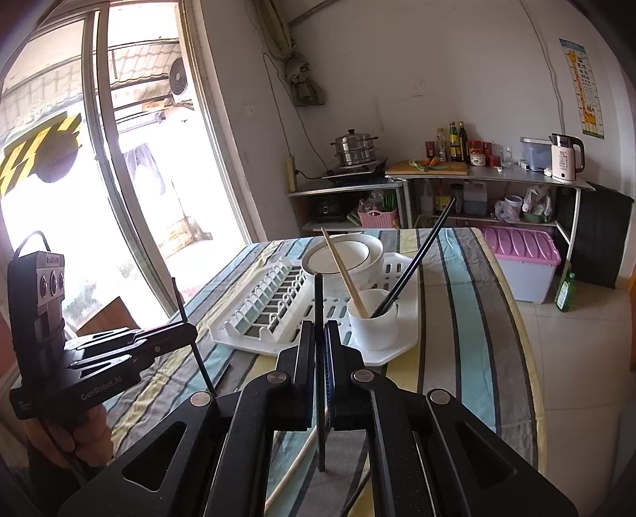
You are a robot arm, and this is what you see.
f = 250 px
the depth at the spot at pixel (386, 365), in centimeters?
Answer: 30.4 centimeters
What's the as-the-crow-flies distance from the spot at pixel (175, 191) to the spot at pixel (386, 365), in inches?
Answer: 141.3 inches
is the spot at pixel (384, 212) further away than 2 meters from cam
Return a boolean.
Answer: false
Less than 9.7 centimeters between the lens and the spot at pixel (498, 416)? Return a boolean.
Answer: false
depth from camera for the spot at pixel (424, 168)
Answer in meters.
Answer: 1.047 meters
